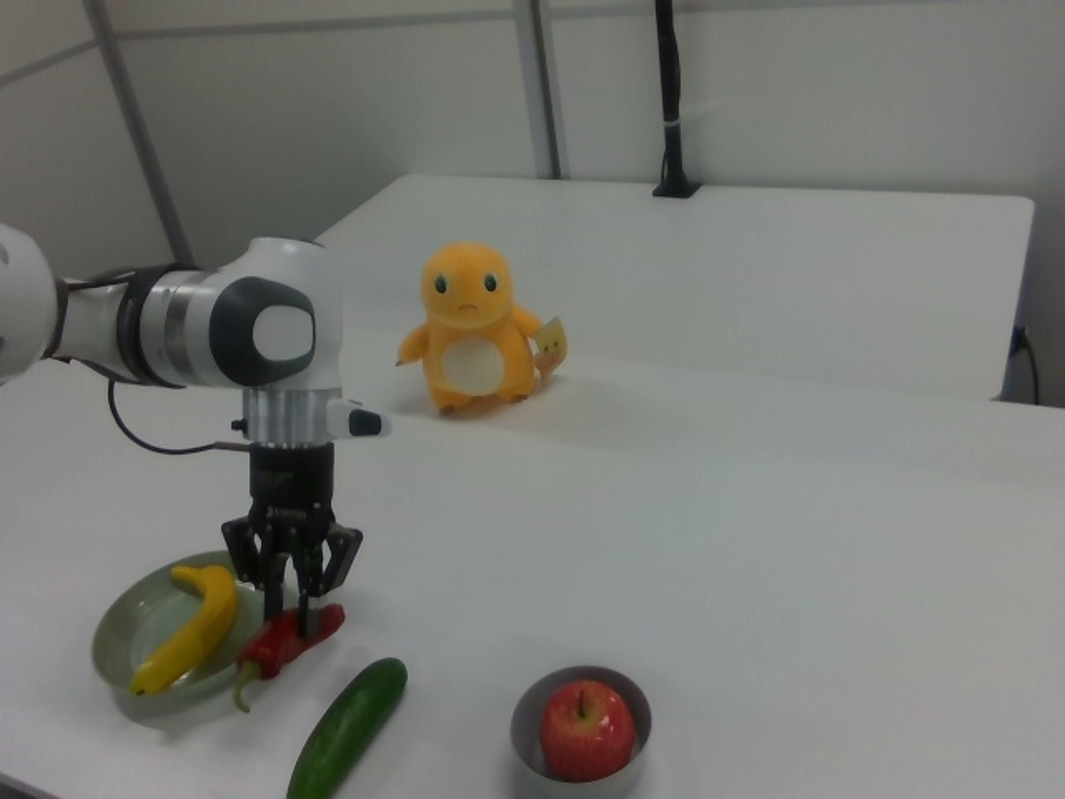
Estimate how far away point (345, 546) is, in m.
0.906
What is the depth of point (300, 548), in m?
0.916
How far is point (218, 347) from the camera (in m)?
0.790
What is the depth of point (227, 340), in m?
0.791
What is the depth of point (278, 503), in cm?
89.8
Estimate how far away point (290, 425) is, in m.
0.886
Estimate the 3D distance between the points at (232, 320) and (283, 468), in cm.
16.2
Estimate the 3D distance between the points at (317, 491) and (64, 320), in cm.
25.7
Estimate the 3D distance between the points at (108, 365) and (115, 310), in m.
0.047
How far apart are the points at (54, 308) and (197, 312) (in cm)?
15.8
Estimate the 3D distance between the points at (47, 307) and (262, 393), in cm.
26.8
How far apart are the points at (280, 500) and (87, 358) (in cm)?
19.9
